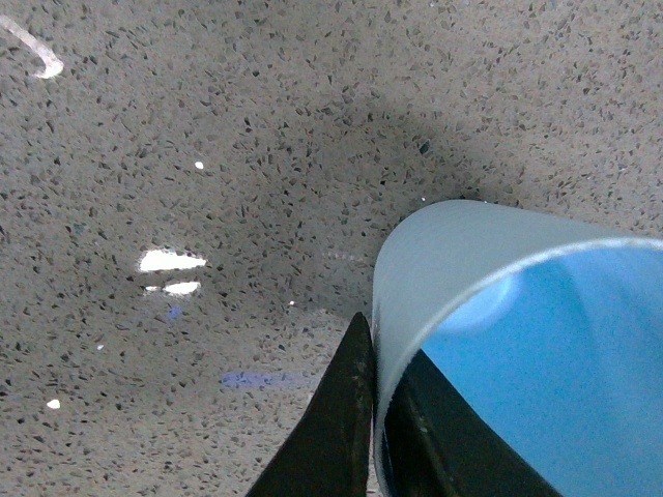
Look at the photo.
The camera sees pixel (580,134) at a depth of 15.7cm.
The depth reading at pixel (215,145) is 13.4cm.
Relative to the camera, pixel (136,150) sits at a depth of 12.9cm.
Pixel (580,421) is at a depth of 11.3cm.
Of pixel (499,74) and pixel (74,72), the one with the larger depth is pixel (499,74).
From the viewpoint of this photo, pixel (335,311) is 15.3cm away.
